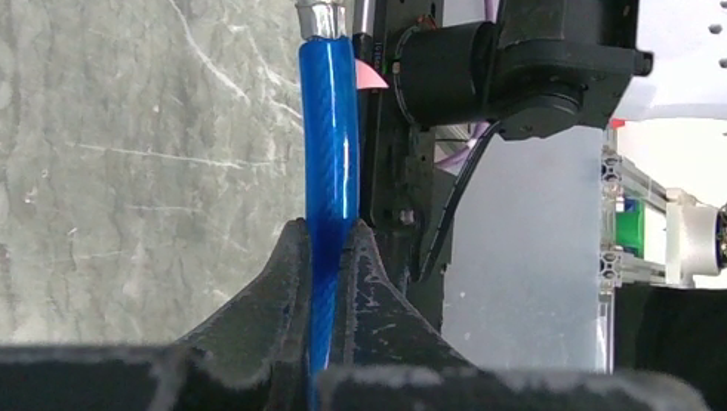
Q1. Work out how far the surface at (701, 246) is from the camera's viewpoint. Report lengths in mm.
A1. around 968 mm

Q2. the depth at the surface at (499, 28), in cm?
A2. around 34.5 cm

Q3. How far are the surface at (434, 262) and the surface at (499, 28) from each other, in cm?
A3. around 16.4 cm

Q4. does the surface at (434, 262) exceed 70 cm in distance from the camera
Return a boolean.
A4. false

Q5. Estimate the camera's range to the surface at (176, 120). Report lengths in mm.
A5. around 284 mm

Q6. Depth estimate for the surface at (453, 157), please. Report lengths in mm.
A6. around 480 mm

